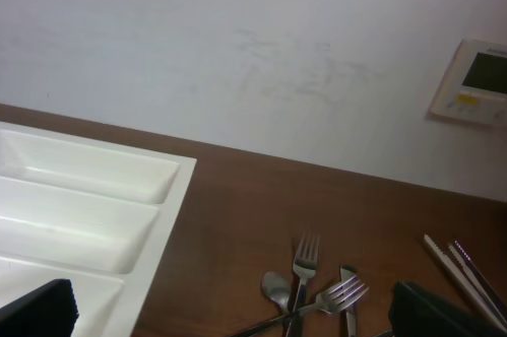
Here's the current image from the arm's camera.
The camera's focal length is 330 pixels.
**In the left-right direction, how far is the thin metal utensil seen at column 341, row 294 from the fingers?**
11.5 cm to the right

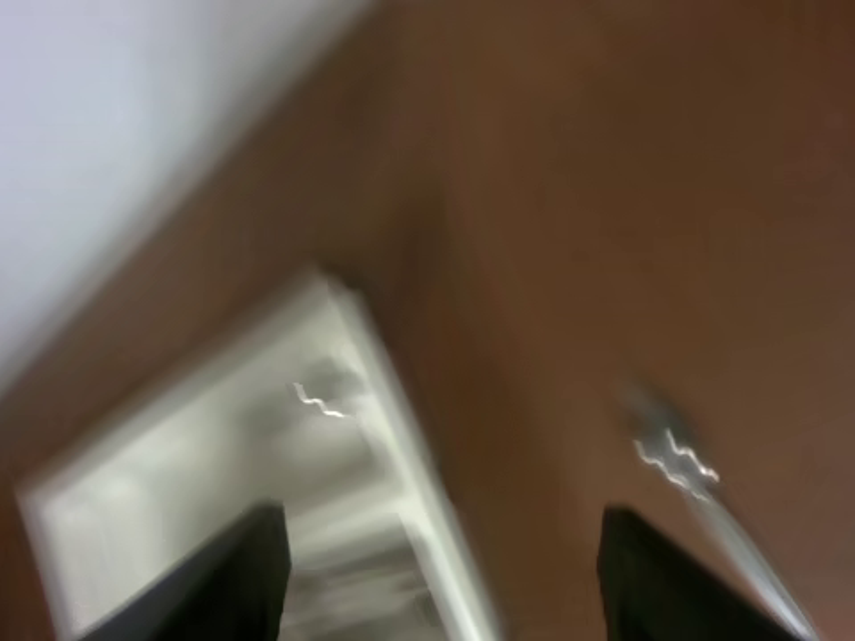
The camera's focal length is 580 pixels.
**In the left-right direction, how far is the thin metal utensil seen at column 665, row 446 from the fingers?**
10.8 cm to the right

